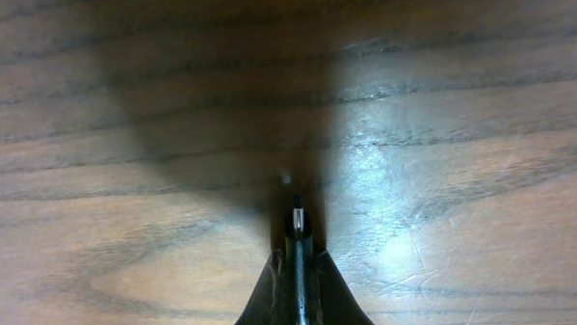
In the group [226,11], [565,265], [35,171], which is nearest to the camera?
[226,11]

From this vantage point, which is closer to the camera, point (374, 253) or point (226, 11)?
point (226, 11)

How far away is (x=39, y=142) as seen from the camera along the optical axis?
6.8cm

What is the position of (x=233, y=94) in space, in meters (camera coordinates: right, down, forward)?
(-0.011, -0.013, 0.061)

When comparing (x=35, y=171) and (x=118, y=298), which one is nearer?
(x=35, y=171)

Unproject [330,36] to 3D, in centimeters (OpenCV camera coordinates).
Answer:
(0.7, -2.2, 5.3)

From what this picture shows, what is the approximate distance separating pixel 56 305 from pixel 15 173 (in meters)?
0.071

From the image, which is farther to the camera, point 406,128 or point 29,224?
point 29,224

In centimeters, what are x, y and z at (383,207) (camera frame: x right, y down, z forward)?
(2.5, 1.2, 8.0)

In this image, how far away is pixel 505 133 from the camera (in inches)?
2.57

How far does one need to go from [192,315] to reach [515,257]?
0.114 metres

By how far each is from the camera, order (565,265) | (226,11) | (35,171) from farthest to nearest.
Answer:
(565,265)
(35,171)
(226,11)

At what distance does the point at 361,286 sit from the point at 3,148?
0.347 ft

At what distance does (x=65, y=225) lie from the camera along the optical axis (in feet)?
0.284

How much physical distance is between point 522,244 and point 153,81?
0.106m

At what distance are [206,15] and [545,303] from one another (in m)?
0.144

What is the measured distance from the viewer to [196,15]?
0.052m

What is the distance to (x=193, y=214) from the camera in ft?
0.272

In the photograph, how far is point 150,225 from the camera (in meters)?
0.086

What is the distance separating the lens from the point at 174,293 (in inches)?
4.34

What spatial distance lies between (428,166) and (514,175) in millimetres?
21

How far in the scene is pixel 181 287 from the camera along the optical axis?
107 millimetres

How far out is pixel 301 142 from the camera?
0.222 feet
